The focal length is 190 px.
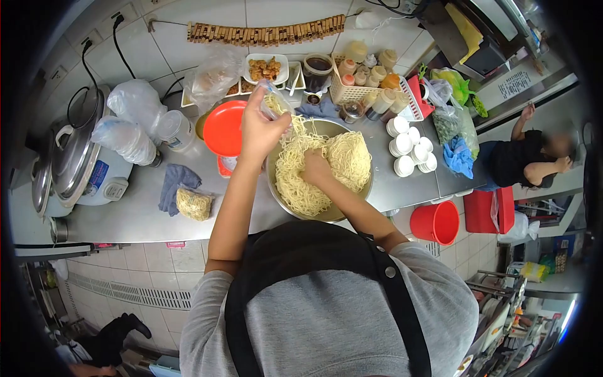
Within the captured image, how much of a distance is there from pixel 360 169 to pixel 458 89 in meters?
0.86

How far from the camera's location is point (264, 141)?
0.901 feet

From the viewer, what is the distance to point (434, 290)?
6.78 inches

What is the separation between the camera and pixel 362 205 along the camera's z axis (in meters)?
0.44

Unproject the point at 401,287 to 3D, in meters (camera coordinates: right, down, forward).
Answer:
(0.115, 0.118, 0.190)

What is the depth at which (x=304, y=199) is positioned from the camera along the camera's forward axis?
1.781 ft

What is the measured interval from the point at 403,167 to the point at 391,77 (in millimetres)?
341

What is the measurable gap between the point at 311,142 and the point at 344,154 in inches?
4.67

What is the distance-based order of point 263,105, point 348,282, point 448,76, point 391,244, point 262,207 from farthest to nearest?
point 448,76
point 262,207
point 391,244
point 263,105
point 348,282

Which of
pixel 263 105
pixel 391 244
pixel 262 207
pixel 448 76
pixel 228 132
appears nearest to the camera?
pixel 263 105

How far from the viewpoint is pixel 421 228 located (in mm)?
1326

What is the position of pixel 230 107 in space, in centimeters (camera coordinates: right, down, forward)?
(-19.9, -21.6, 45.4)

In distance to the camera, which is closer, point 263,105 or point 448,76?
point 263,105

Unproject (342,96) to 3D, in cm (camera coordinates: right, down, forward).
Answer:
(13.0, -32.7, 62.4)

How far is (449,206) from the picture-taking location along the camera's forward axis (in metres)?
1.20

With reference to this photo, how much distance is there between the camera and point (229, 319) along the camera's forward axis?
0.18 meters

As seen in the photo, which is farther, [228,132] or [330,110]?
[330,110]

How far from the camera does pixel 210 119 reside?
44.8 cm

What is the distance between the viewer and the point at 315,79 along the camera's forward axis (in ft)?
2.03

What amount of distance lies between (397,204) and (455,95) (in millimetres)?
738

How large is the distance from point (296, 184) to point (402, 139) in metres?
0.43

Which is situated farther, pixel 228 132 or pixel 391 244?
pixel 228 132

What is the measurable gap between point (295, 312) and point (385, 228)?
0.920 feet
